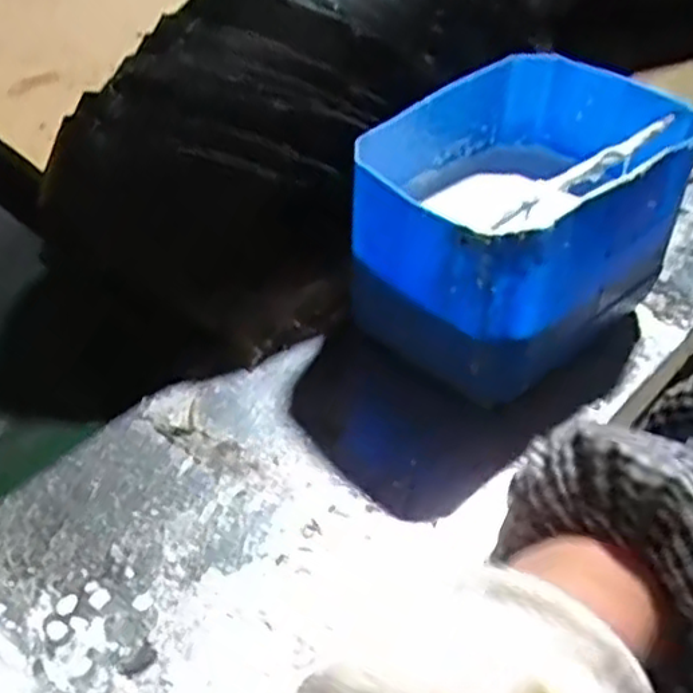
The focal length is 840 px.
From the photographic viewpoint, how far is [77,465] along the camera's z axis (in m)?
0.474

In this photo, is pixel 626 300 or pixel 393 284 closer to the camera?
pixel 393 284

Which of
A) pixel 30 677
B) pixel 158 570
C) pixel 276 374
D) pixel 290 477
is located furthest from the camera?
pixel 276 374

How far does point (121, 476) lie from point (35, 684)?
0.419ft

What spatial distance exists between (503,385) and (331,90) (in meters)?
0.203

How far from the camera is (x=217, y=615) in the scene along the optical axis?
1.319 ft

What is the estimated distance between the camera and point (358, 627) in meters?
0.399

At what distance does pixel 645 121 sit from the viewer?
542 millimetres

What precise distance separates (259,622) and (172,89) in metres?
0.309

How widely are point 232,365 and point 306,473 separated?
0.107 metres

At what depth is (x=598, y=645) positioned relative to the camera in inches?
8.47

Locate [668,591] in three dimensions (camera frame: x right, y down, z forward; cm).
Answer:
(9.1, 7.0, 24.4)

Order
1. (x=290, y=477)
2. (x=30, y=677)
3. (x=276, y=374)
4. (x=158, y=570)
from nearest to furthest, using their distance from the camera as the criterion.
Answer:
1. (x=30, y=677)
2. (x=158, y=570)
3. (x=290, y=477)
4. (x=276, y=374)

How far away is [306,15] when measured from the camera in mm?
524

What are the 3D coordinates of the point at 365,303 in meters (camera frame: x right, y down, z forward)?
(0.011, -0.026, 0.528)

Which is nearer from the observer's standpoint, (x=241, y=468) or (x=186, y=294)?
(x=241, y=468)

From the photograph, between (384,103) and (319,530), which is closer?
(319,530)

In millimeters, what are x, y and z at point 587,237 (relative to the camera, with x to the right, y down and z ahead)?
(126, -56, 462)

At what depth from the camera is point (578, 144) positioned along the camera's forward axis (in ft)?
1.923

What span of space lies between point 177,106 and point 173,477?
0.217m

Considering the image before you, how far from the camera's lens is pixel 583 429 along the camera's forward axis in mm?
271

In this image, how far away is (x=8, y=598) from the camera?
40.7 cm

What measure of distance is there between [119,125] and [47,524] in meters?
0.236
